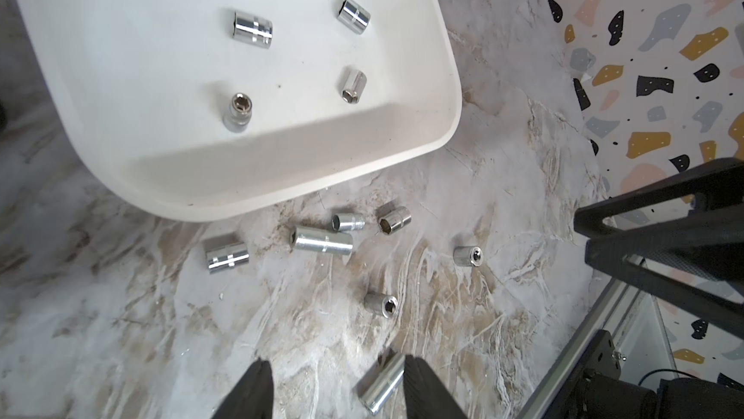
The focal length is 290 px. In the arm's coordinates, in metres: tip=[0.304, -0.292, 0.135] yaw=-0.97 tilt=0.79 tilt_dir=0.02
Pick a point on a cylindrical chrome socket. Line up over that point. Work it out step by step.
Cylindrical chrome socket: at (314, 239)
Going straight down, the gripper lands at: (254, 315)
Offset right in the picture ≈ 0.038 m
Offset up in the picture ≈ 0.049 m
Picture right, in the arm's axes = (cos(yaw), sin(yaw)) = (cos(-0.97), sin(-0.97)) = (0.565, -0.825)
Picture up, in the arm's axes = (-sin(yaw), cos(yaw)) = (0.825, 0.565)
Move = offset right × picture right + offset up × picture up = 0.038 × (0.565, -0.825) + 0.049 × (0.825, 0.565) = (0.062, -0.004) m
New position = tip + move = (0.304, -0.292) + (0.062, -0.004) = (0.366, -0.296) m
Distance to move = √(0.062² + (-0.004)²) = 0.062 m
Lined up before the move (within 0.02 m)? 0.062 ≥ 0.02, so no
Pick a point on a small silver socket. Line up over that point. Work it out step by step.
Small silver socket: at (346, 221)
Going straight down, the gripper lands at: (254, 315)
Offset right in the picture ≈ 0.064 m
Offset up in the picture ≈ 0.064 m
Picture right, in the arm's axes = (cos(yaw), sin(yaw)) = (cos(-0.97), sin(-0.97)) = (0.565, -0.825)
Picture up, in the arm's axes = (-sin(yaw), cos(yaw)) = (0.825, 0.565)
Move = offset right × picture right + offset up × picture up = 0.064 × (0.565, -0.825) + 0.064 × (0.825, 0.565) = (0.089, -0.017) m
New position = tip + move = (0.304, -0.292) + (0.089, -0.017) = (0.393, -0.309) m
Distance to move = √(0.089² + (-0.017)²) = 0.091 m
Lined up before the move (within 0.02 m)? 0.091 ≥ 0.02, so no
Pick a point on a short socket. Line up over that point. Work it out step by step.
Short socket: at (357, 80)
Going straight down, the gripper lands at: (254, 315)
Offset right in the picture ≈ 0.072 m
Offset up in the picture ≈ 0.175 m
Picture right, in the arm's axes = (cos(yaw), sin(yaw)) = (cos(-0.97), sin(-0.97)) = (0.565, -0.825)
Picture up, in the arm's axes = (-sin(yaw), cos(yaw)) = (0.825, 0.565)
Move = offset right × picture right + offset up × picture up = 0.072 × (0.565, -0.825) + 0.175 × (0.825, 0.565) = (0.185, 0.039) m
New position = tip + move = (0.304, -0.292) + (0.185, 0.039) = (0.489, -0.253) m
Distance to move = √(0.185² + 0.039²) = 0.189 m
Lined up before the move (within 0.02 m)? 0.189 ≥ 0.02, so no
